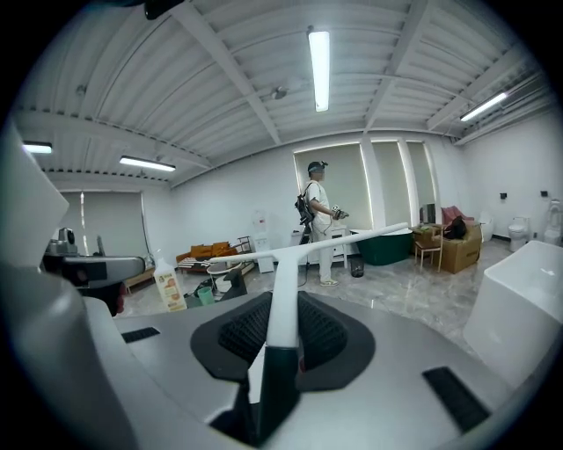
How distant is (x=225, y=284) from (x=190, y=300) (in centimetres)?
179.6

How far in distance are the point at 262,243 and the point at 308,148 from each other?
247.5 centimetres

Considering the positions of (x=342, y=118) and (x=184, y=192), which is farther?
(x=184, y=192)

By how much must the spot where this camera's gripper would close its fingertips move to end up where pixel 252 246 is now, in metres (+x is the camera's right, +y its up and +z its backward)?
(-0.860, -0.467, -3.264)

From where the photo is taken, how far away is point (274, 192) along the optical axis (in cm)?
316.8

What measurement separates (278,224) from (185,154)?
9.158 feet

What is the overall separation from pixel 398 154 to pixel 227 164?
450.5 cm

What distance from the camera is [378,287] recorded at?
1610 mm

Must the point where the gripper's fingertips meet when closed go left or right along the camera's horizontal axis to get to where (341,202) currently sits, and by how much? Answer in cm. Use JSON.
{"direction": "right", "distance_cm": 132.6}

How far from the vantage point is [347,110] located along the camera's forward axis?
2.001 meters

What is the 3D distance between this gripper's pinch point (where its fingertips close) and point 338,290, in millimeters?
2087

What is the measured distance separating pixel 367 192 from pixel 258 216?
261.9 cm

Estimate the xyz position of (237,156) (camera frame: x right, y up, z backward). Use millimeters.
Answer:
(-1229, 1770, -3049)

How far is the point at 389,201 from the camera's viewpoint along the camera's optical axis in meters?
2.681

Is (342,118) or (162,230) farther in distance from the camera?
(162,230)

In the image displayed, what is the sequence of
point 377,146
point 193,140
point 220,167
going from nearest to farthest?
point 193,140, point 377,146, point 220,167

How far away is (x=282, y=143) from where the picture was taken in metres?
2.786

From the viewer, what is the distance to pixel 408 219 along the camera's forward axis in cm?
261.0

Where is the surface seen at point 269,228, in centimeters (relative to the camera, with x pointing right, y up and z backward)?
(-39.2, -6.1, -326.3)

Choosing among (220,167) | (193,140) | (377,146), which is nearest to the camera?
(193,140)

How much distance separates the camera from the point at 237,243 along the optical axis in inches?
136.37

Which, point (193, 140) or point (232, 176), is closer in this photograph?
point (193, 140)

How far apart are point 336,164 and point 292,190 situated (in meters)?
1.230

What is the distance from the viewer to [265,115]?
1878 mm

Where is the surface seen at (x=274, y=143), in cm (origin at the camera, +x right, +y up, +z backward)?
(-24.9, 194.2, -282.2)

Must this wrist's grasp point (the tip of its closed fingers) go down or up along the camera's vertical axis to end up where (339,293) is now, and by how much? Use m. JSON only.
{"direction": "down", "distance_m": 0.915}

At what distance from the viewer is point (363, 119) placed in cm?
224.5
